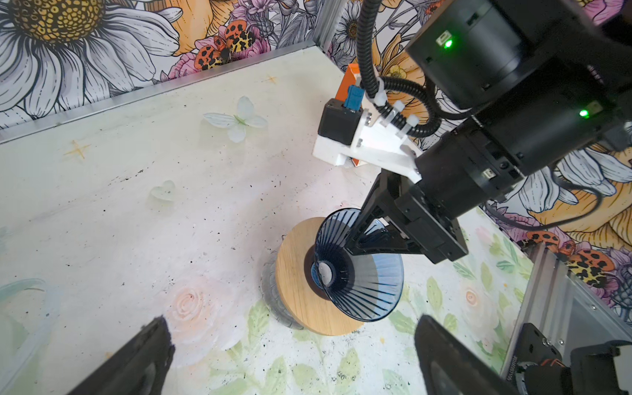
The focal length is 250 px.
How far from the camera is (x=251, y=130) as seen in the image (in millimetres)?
467

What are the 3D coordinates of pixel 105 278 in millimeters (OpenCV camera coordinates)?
(-258, 92, 288)

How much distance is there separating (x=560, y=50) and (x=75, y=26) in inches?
20.04

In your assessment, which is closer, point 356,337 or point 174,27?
point 356,337

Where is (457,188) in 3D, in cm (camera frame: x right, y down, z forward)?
(10.5, -0.7, 19.8)

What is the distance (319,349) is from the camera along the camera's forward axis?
345 mm

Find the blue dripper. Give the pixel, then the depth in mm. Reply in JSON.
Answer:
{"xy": [371, 283], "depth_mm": 270}

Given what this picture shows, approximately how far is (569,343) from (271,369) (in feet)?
1.838

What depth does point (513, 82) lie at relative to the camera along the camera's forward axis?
16.0cm

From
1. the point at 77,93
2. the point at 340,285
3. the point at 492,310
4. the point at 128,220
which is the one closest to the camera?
the point at 340,285

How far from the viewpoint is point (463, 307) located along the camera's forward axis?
0.465 meters

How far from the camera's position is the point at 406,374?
37.6 cm

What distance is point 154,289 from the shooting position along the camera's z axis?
0.990 ft

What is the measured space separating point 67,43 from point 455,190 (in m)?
0.505

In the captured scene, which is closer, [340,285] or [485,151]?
[485,151]

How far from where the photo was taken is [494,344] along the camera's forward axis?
1.494ft

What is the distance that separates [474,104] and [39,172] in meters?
0.499

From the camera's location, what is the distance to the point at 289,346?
13.11 inches
